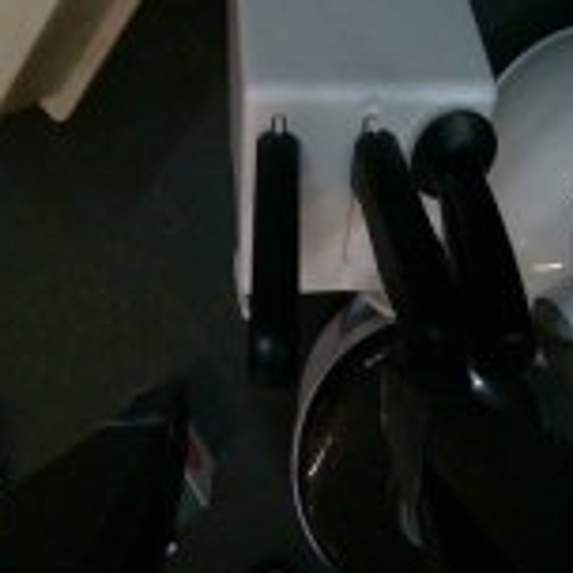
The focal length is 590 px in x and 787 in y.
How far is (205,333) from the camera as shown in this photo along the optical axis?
328mm

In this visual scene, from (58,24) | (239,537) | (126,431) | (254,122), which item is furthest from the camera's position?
(239,537)

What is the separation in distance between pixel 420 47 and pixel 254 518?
0.797 feet

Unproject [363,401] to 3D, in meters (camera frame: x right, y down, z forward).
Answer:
(0.034, 0.038, 0.264)

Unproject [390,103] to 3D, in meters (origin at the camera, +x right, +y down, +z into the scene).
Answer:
(0.029, -0.039, 0.171)

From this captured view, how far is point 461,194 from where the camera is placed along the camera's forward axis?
162 millimetres

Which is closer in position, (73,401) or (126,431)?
(126,431)

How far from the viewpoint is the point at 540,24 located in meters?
0.30

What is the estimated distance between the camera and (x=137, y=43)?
0.962 feet

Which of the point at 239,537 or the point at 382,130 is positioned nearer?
the point at 382,130

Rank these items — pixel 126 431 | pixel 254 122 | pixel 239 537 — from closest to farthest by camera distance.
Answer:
pixel 126 431
pixel 254 122
pixel 239 537

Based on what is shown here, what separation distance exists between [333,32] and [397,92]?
27 millimetres

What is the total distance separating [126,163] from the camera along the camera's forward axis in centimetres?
30.6

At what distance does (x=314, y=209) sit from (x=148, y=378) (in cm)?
17.8

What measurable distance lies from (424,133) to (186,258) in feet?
0.56

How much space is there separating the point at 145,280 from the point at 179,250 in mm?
23

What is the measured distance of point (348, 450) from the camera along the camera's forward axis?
0.27m

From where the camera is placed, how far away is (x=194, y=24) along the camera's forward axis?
292 millimetres

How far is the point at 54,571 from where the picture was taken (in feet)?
0.24

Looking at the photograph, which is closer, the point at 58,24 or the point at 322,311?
the point at 58,24

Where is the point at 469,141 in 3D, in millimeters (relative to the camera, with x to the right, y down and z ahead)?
(51, -31, 171)

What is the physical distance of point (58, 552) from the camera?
7.6 cm

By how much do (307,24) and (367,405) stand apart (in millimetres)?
131
